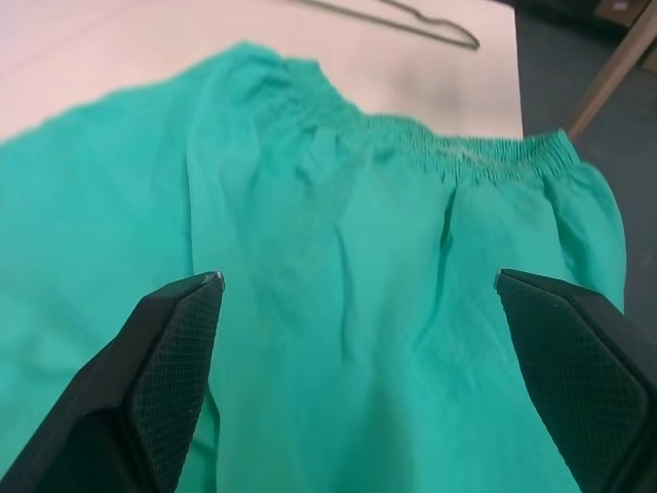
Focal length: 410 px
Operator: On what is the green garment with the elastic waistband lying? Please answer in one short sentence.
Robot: The green garment is lying on a white table.
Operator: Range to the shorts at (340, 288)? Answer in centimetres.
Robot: 19.2cm.
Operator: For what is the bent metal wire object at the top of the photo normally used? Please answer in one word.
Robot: Hanging
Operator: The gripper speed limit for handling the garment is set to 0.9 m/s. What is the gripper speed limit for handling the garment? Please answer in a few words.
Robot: 0.9 m/s
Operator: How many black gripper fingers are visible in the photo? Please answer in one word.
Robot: Two
